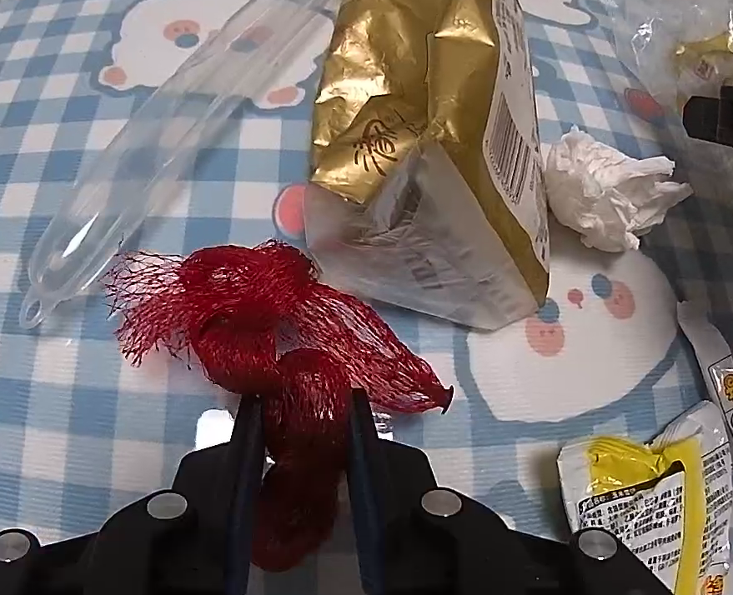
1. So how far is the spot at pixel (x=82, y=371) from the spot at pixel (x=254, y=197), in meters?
~0.080 m
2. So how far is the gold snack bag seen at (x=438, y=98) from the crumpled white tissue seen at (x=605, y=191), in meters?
~0.078 m
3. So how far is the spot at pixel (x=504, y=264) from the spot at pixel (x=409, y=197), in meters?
~0.039 m
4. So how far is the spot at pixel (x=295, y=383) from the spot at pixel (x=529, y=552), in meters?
~0.058 m
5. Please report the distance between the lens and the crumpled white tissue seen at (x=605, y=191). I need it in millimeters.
~153 mm
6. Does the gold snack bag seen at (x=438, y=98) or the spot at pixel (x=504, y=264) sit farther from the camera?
the spot at pixel (x=504, y=264)
